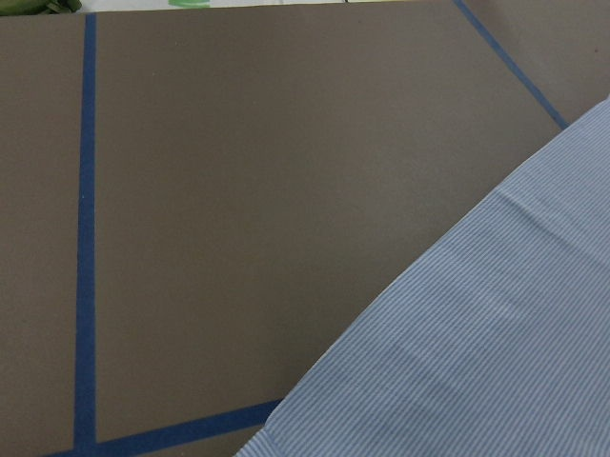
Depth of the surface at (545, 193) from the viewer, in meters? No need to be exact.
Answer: 0.34 meters
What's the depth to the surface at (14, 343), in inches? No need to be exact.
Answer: 9 inches
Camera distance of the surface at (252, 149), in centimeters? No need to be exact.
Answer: 34 centimeters
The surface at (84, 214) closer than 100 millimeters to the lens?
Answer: No
